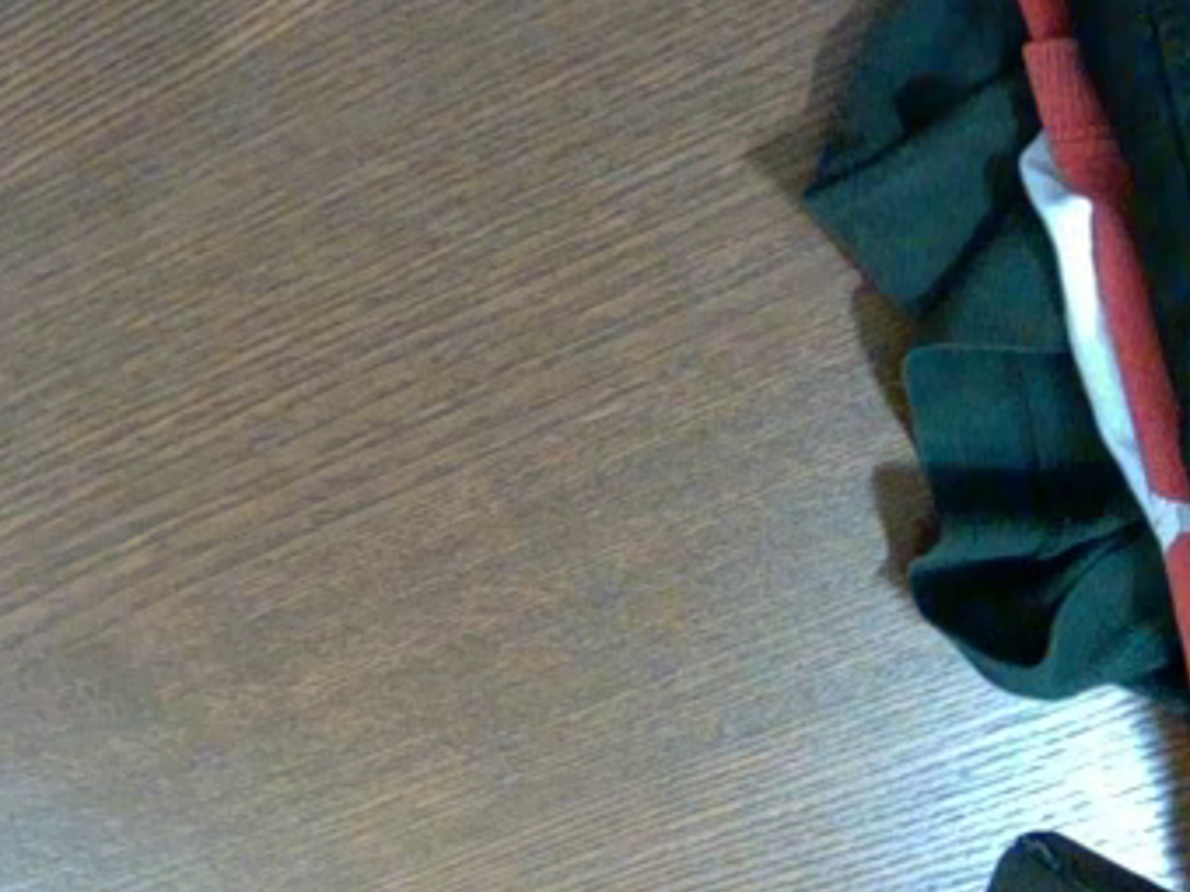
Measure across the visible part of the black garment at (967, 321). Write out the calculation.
Physical size ≈ 14.6 cm
Edge pixels: (888, 14), (1065, 694)
Size in the image = √((1065 − 888)² + (694 − 14)²) = 703 px
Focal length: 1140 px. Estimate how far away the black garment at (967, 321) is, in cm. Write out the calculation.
Depth = focal length × physical size ÷ size in the image = 1140 × 14.6 ÷ 703 = 23.7 cm
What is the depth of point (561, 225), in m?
0.252
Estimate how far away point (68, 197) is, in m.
0.264
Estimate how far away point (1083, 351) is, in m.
0.226
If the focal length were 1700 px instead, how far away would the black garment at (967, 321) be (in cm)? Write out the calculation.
Depth = focal length × physical size ÷ size in the image = 1700 × 14.6 ÷ 703 = 35.3 cm
